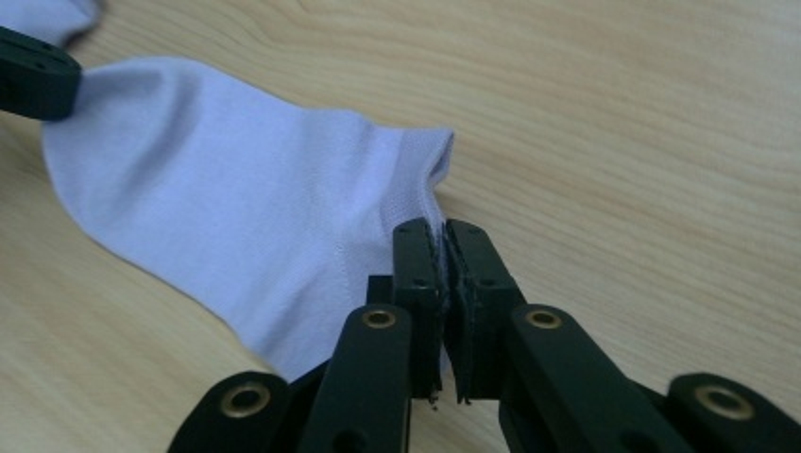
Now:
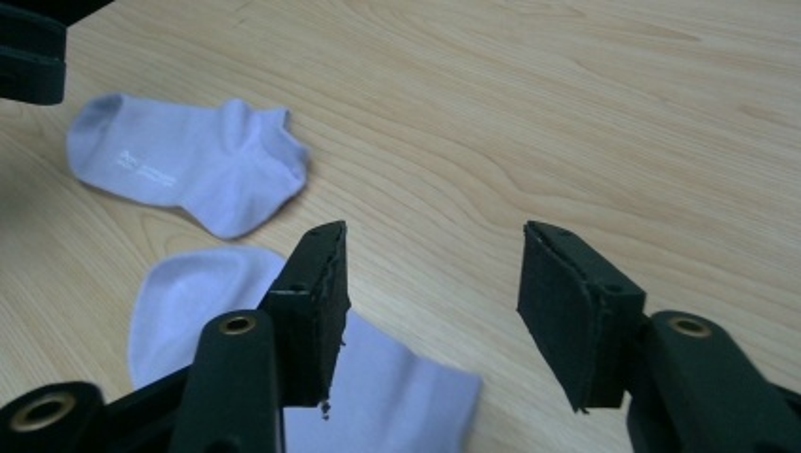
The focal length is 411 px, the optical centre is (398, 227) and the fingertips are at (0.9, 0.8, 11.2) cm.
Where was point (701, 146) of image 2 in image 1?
out of view
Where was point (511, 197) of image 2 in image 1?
[295, 18]
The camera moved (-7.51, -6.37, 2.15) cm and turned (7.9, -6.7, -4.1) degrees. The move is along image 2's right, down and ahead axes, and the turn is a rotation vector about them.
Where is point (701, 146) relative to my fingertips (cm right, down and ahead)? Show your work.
In image 1: out of view, so can't triangulate
Depth ≈ 20.1 cm
Right of the camera ≈ 15.0 cm
Down from the camera ≈ -4.0 cm
Offset = (right, down, depth) − fingertips = (15.0, -4.0, 20.1) − (0.9, 0.8, 11.2) = (14.1, -4.8, 8.9) cm
If I closed now, would that point be between the fingertips? no
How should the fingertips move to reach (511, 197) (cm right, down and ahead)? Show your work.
In image 1: (295, 18)
Lens distortion: small
Without the rotation = (295, 18) rotated by (-7.9, 6.7, 4.1) degrees = (361, 84)
Shift in x = 361 − 511 = -150 px
Pixels from centre = 361 − 398 = -37 px
Depth = (focal length × move right − pixels from centre × move ahead) ÷ shift = (411 × (-7.51) − (-37) × 2.15) ÷ (-150) = (-3086.61 − (-79.55)) ÷ (-150) = -3007.06 ÷ (-150) = 20.0 cm
Right of the camera = (x − centre x) × depth ÷ focal length = (511 − 398) × 20.0 ÷ 411 = 5.5 cm
Down from the camera = (y − centre y) × depth ÷ focal length = (197 − 227) × 20.0 ÷ 411 = -1.5 cm
Offset = (right, down, depth) − fingertips = (5.5, -1.5, 20.0) − (0.9, 0.8, 11.2) = (4.6, -2.3, 8.8) cm
If I closed now, would that point be between the fingertips? no
